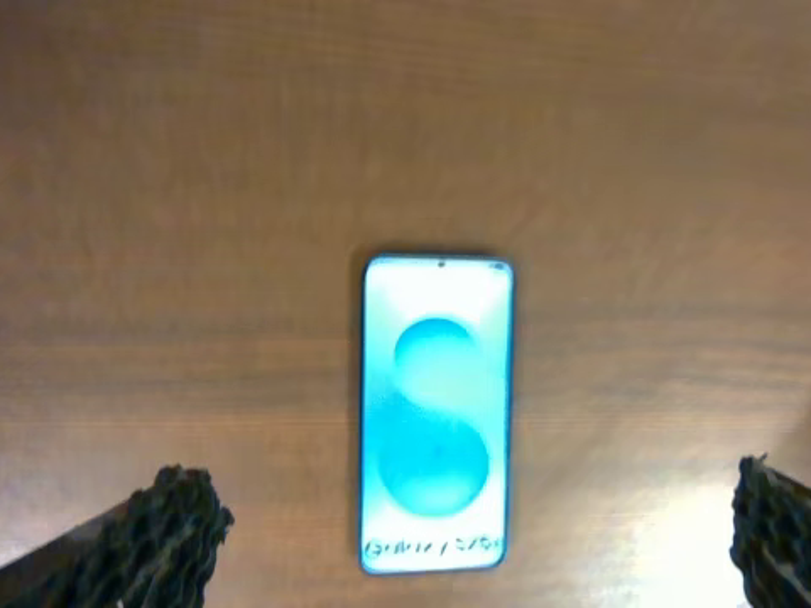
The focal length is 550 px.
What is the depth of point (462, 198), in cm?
28.6
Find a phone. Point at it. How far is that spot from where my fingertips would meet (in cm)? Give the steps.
Where the fingertips would meet: pixel (475, 499), depth: about 9.5 cm
Phone: pixel (436, 357), depth: about 27.8 cm
Ahead = object depth - fingertip depth = 27.8 - 9.5 = 18.3 cm
Right of the fingertips: about -2.2 cm
Down from the fingertips: about -0.7 cm
Distance = sqrt(ahead^2 + right^2 + down^2) = sqrt(18.3^2 + (-2.2)^2 + (-0.7)^2) = 18.4 cm
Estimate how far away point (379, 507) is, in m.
0.273
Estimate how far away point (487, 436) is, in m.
0.283
